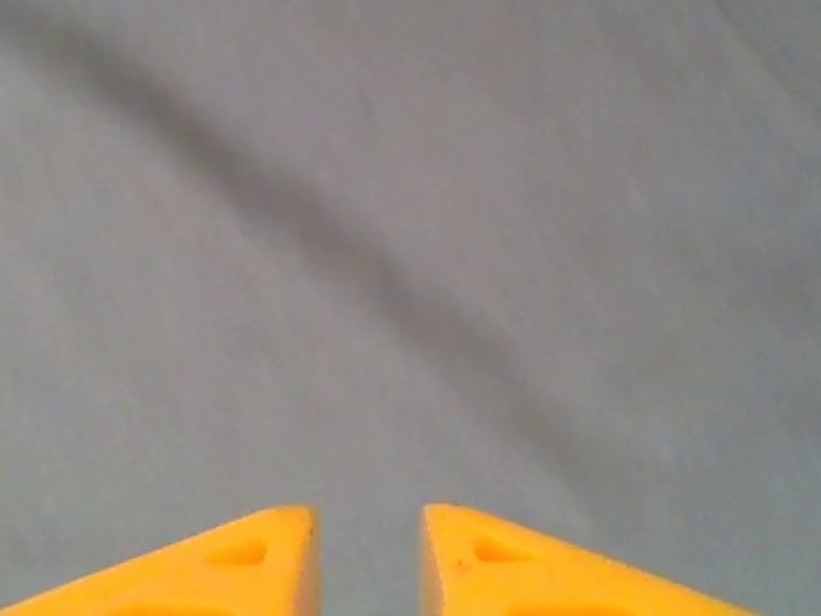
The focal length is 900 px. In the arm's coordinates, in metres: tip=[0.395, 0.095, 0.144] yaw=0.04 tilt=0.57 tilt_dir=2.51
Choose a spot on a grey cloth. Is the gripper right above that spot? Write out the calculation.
Grey cloth: at (233, 111)
Spot straight below the gripper: (615, 306)
Gap right in the picture ≈ -0.101 m
Gap up in the picture ≈ 0.044 m
Picture right, in the arm's axes = (cos(yaw), sin(yaw)) = (cos(0.04), sin(0.04)) = (0.999, 0.040)
Picture up, in the arm's axes = (-sin(yaw), cos(yaw)) = (-0.040, 0.999)
Move = gap right × picture right + gap up × picture up = -0.101 × (0.999, 0.040) + 0.044 × (-0.040, 0.999) = (-0.103, 0.040) m
Goal = tip + move = (0.395, 0.095) + (-0.103, 0.040) = (0.292, 0.135) m
Length of the move = √((-0.103)² + 0.040²) = 0.110 m
Lined up (within 0.02 m)? 0.110 ≥ 0.02, so no
